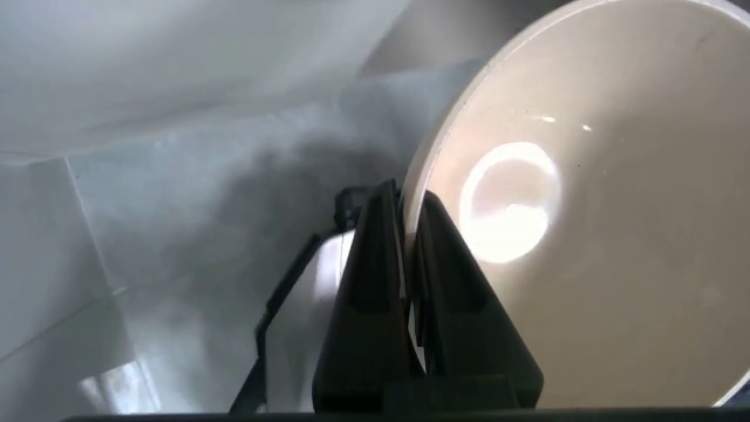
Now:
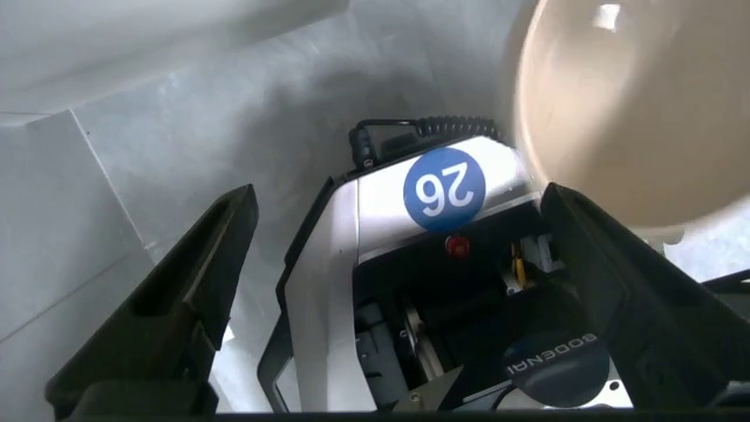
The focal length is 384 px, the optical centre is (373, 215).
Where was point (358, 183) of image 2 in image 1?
[342, 240]
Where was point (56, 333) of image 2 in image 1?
[24, 373]
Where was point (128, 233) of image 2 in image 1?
[99, 278]
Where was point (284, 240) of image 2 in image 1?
[255, 292]
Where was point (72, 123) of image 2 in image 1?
[63, 168]
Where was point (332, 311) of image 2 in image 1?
[309, 356]
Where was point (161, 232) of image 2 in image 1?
[133, 278]
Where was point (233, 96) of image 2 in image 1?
[224, 156]
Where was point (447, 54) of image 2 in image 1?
[413, 137]
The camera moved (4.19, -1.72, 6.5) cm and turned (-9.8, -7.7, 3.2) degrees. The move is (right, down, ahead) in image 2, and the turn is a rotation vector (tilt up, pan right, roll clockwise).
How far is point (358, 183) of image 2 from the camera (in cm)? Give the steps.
Match in image 1: (342, 240)
Lens distortion: small
With the camera's turn undone = (342, 240) rotated by (9.8, 7.7, -3.2) degrees = (393, 174)
Parallax in x = 393 - 358 = 35 px
Pixels from centre = 393 - 373 = 20 px
Depth = (focal length * move right - pixels from centre * move ahead) / parallax = (384 * 4.19 - 20 * 6.5) / 35 = (1608.96 - 130) / 35 = 1478.96 / 35 = 42.3 cm
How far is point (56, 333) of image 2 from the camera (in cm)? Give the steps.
Match in image 1: (24, 373)
Lens distortion: small
With the camera's turn undone = (24, 373) rotated by (9.8, 7.7, -3.2) degrees = (129, 304)
Parallax in x = 129 - 56 = 73 px
Pixels from centre = 129 - 373 = -244 px
Depth = (focal length * move right - pixels from centre * move ahead) / parallax = (384 * 4.19 - (-244) * 6.5) / 73 = (1608.96 - (-1586)) / 73 = 3194.96 / 73 = 43.8 cm
